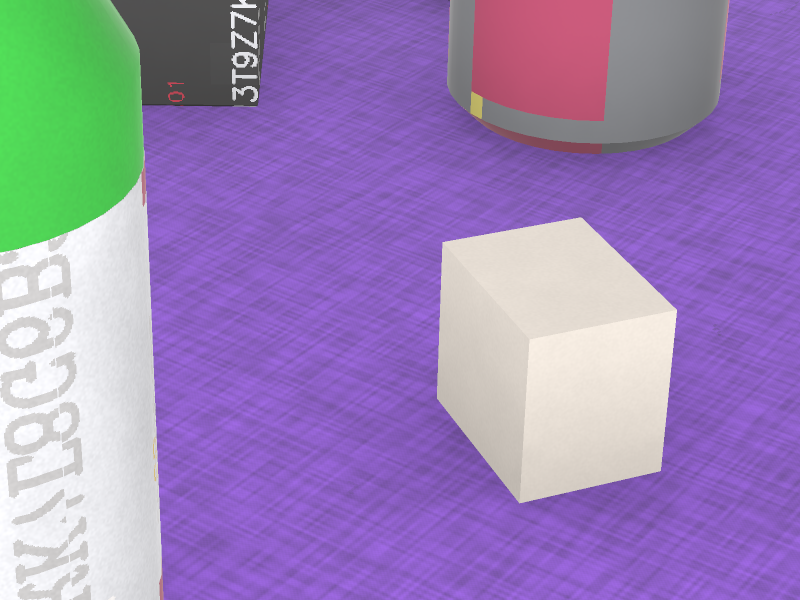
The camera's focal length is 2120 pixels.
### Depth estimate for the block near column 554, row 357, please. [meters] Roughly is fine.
0.42

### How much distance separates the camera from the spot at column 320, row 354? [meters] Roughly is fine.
0.48

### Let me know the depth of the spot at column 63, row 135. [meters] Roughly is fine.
0.30

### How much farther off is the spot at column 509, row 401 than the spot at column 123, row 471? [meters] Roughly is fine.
0.09

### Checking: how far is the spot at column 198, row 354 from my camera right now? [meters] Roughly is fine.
0.48

